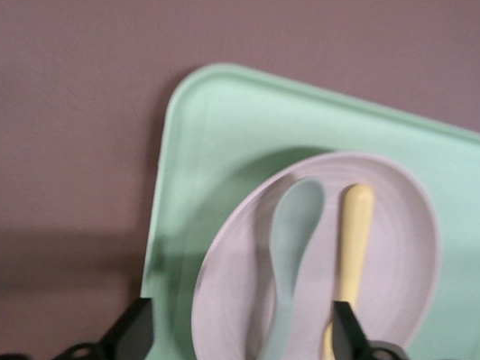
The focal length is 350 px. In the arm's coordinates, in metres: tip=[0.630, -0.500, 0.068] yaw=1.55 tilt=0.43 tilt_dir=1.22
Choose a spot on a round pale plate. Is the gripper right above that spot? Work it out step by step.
Round pale plate: at (235, 288)
Where the gripper would land: (211, 276)
Gap right in the image ≈ 0.016 m
Gap up in the image ≈ -0.015 m
Image right, in the arm's axes = (cos(yaw), sin(yaw)) = (cos(1.55), sin(1.55)) = (0.021, 1.000)
Image up, in the arm's axes = (-sin(yaw), cos(yaw)) = (-1.000, 0.021)
Move = gap right × image right + gap up × image up = 0.016 × (0.021, 1.000) + (-0.015) × (-1.000, 0.021) = (0.015, 0.016) m
Target = tip + move = (0.630, -0.500) + (0.015, 0.016) = (0.645, -0.484) m
Length of the move = √(0.015² + 0.016²) = 0.022 m
Lined up (within 0.02 m)? 0.022 ≥ 0.02, so no
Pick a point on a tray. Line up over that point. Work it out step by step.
Tray: at (240, 123)
Where the gripper would land: (211, 276)
Gap right in the image ≈ 0.026 m
Gap up in the image ≈ 0.091 m
Image right, in the arm's axes = (cos(yaw), sin(yaw)) = (cos(1.55), sin(1.55)) = (0.021, 1.000)
Image up, in the arm's axes = (-sin(yaw), cos(yaw)) = (-1.000, 0.021)
Move = gap right × image right + gap up × image up = 0.026 × (0.021, 1.000) + 0.091 × (-1.000, 0.021) = (-0.090, 0.028) m
Target = tip + move = (0.630, -0.500) + (-0.090, 0.028) = (0.540, -0.472) m
Length of the move = √((-0.090)² + 0.028²) = 0.094 m
Lined up already (within 0.02 m)? 0.094 ≥ 0.02, so no
